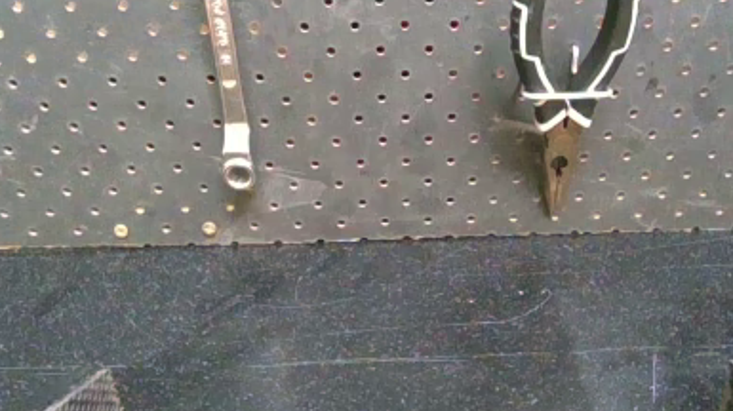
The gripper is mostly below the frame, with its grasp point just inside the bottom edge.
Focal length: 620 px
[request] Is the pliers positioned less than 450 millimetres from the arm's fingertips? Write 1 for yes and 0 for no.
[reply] 1
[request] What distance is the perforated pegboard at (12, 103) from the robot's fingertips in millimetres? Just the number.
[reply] 324
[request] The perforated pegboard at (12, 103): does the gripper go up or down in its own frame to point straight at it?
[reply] down
